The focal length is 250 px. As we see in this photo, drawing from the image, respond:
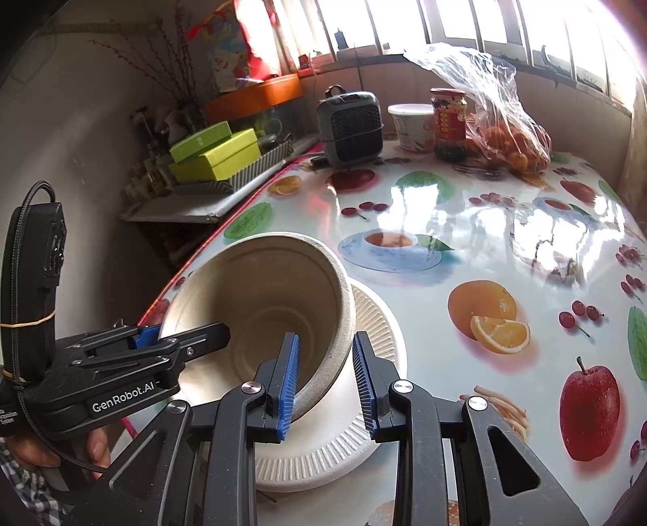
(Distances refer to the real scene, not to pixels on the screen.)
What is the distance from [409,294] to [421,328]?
0.036 m

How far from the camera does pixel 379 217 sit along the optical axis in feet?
0.968

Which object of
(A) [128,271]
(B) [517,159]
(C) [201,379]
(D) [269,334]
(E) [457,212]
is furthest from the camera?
(A) [128,271]

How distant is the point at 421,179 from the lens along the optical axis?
34.1cm

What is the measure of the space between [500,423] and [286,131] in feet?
2.522

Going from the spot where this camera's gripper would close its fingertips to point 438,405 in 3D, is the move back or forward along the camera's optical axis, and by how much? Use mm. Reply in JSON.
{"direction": "back", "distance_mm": 58}

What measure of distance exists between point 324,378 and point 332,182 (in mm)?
355

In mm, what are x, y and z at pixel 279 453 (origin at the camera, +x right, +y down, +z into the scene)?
(-25, 102, 114)

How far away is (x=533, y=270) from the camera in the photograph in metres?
0.182

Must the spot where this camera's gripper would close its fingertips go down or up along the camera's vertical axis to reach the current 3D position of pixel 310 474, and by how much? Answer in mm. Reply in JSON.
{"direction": "down", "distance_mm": 66}

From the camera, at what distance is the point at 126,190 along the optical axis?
2.436 feet

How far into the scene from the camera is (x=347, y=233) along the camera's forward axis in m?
0.287

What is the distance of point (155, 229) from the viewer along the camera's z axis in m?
0.865

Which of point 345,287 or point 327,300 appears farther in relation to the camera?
point 327,300

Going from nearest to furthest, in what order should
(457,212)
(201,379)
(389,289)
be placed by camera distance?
1. (201,379)
2. (389,289)
3. (457,212)

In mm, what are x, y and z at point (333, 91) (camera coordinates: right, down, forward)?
(18, -337, 366)

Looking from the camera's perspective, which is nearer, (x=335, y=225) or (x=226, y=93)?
(x=335, y=225)

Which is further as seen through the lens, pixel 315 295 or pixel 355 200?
pixel 355 200

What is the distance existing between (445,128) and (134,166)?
108.2cm

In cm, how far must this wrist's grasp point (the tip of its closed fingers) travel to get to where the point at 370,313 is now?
5.1

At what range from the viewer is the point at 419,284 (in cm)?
21.2

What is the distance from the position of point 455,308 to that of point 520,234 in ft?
0.470

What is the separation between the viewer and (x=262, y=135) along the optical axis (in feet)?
1.992

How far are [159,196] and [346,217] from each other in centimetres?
78.6

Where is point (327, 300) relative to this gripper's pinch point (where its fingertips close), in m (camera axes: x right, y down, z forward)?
(0.002, -0.021, 0.019)

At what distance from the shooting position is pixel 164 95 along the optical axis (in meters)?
0.641

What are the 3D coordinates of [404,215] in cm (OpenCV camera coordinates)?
(10.0, -7.2, 28.6)
